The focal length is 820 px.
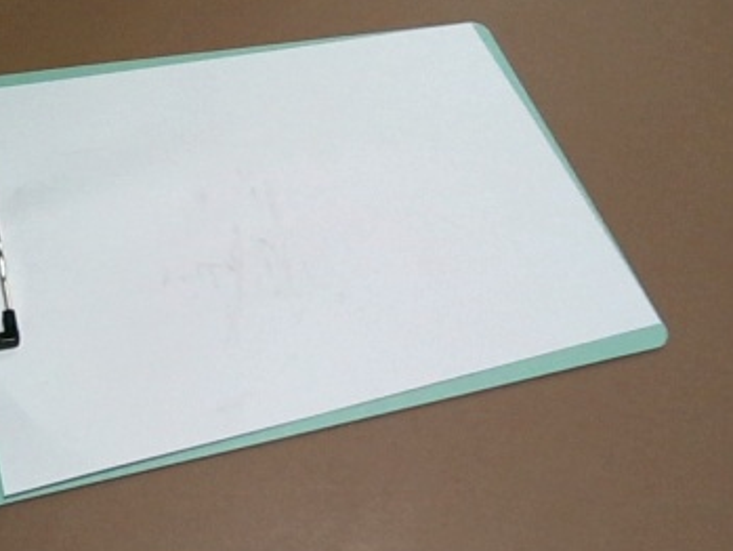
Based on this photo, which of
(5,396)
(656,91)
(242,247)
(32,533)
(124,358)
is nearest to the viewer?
(32,533)

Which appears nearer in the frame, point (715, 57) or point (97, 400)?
point (97, 400)

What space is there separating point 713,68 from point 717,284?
165 mm

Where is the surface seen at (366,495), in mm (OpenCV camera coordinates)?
(0, 86, 313)

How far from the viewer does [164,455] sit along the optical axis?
0.999 ft

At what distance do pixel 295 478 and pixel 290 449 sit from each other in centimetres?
1.2

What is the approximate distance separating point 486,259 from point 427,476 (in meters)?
0.12

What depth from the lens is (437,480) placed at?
323 mm

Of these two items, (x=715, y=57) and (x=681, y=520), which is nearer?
(x=681, y=520)

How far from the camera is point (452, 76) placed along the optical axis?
463 mm

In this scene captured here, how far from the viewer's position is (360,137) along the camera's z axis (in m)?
0.42

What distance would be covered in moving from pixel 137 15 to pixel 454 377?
264 millimetres

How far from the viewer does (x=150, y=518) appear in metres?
0.29

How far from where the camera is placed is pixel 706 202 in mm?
446

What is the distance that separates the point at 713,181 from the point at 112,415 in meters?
0.34

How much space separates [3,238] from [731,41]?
1.451ft

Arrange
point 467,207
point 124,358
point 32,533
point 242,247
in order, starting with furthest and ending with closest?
point 467,207
point 242,247
point 124,358
point 32,533

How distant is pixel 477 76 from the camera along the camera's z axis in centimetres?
46.7

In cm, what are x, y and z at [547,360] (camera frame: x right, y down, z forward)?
(7.9, 3.8, 36.5)

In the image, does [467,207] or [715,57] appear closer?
[467,207]

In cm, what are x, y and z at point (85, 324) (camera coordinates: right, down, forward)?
(-11.7, 2.0, 32.8)

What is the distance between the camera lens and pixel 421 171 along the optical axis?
0.42 m

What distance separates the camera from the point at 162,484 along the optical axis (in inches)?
11.76
